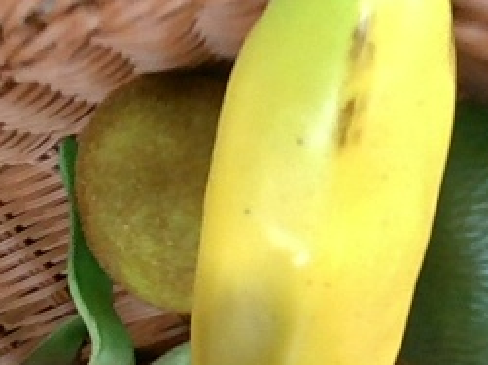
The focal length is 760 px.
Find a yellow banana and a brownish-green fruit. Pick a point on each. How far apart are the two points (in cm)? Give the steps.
Yellow banana: pixel (333, 138), depth ≈ 12.1 cm
Brownish-green fruit: pixel (146, 142), depth ≈ 19.2 cm
Difference across the image ≈ 4.8 cm
Depth difference = 19.2 − 12.1 = 7.1 cm
Straight-line distance = √(difference across the image² + depth difference²) = √(4.8² + 7.1²) = 8.6 cm
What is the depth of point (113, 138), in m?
0.196
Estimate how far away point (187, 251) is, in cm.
19.1
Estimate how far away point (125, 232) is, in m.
0.197
